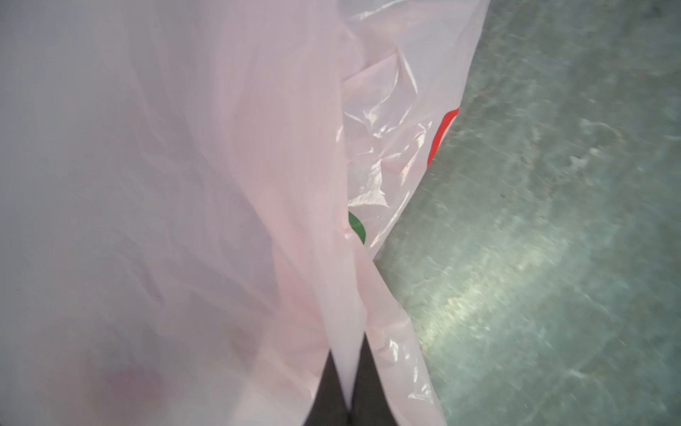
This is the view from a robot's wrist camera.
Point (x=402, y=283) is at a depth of 17.9 cm.
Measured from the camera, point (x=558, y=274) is 16.9 cm away.
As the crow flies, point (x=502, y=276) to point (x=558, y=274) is 3.7 cm.
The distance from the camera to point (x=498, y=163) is 17.5 cm.
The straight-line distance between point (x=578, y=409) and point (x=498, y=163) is 17.0 cm.
